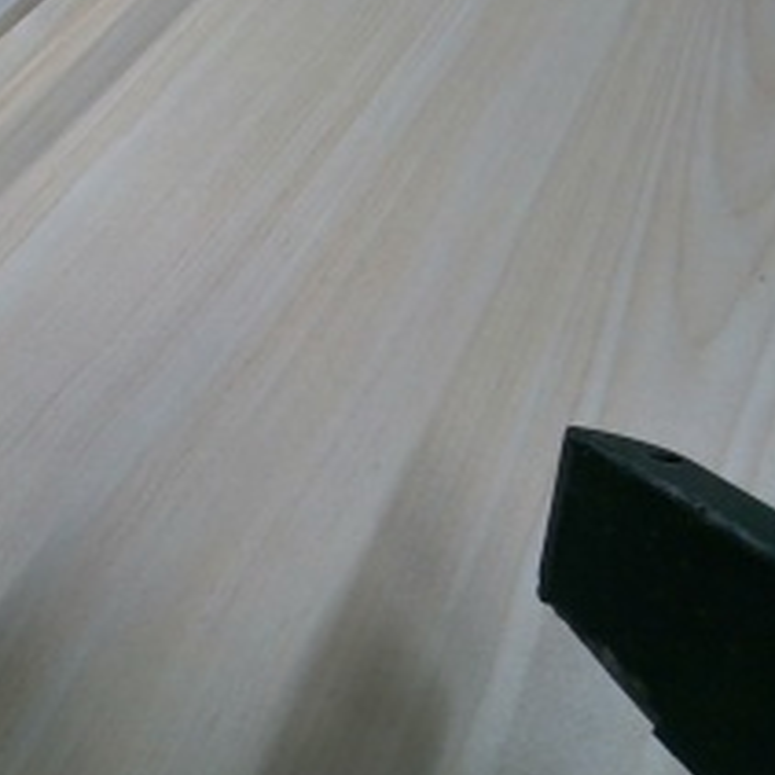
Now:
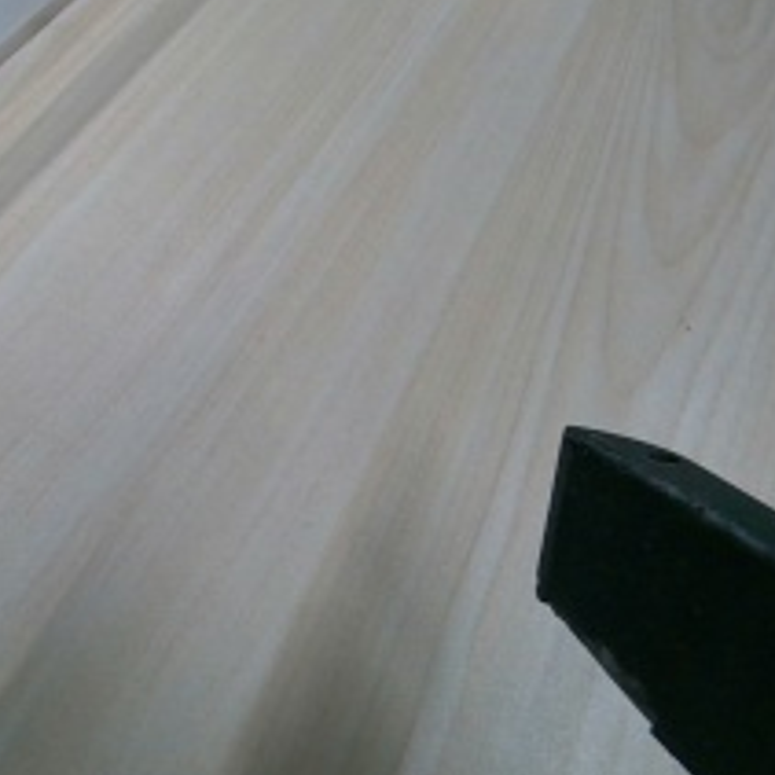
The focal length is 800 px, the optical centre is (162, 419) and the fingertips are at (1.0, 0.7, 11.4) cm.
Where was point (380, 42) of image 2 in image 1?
out of view
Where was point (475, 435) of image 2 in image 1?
[545, 381]
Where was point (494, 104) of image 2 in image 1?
[557, 48]
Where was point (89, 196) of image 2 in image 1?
[142, 131]
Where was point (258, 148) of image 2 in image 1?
[316, 86]
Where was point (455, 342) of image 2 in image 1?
[524, 286]
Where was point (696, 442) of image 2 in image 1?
[774, 394]
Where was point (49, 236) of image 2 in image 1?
[100, 172]
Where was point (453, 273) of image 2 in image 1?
[520, 217]
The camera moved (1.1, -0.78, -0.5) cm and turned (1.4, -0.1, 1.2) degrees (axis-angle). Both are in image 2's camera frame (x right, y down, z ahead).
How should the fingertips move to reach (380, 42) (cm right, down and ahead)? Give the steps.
Match in image 1: out of view, so can't triangulate
Depth ≈ 20.7 cm
Right of the camera = (x − centre x) × depth ÷ focal length = (380 − 162) × 20.7 ÷ 800 = 5.6 cm
Down from the camera = (y − centre y) × depth ÷ focal length = (42 − 419) × 20.7 ÷ 800 = -9.8 cm
Offset = (right, down, depth) − fingertips = (5.6, -9.8, 20.7) − (1.0, 0.7, 11.4) = (4.6, -10.5, 9.3) cm
Between the fingers? no
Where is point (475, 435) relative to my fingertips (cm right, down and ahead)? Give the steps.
Match in image 1: (545, 381)
Lens distortion: small
Without the rotation = (545, 381) rotated by (-1.4, 0.1, -1.2) degrees = (546, 393)
Disparity in x = 546 − 475 = 71 px
Pixels from centre = 546 − 162 = 384 px
Depth = (focal length × move right − pixels from centre × move ahead) ÷ disparity = (800 × 1.1 − 384 × (-0.5)) ÷ 71 = (880 − (-192)) ÷ 71 = 1072 ÷ 71 = 15.1 cm
Right of the camera = (x − centre x) × depth ÷ focal length = (475 − 162) × 15.1 ÷ 800 = 5.9 cm
Down from the camera = (y − centre y) × depth ÷ focal length = (435 − 419) × 15.1 ÷ 800 = 0.3 cm
Offset = (right, down, depth) − fingertips = (5.9, 0.3, 15.1) − (1.0, 0.7, 11.4) = (4.9, -0.4, 3.7) cm
Between the fingers? no
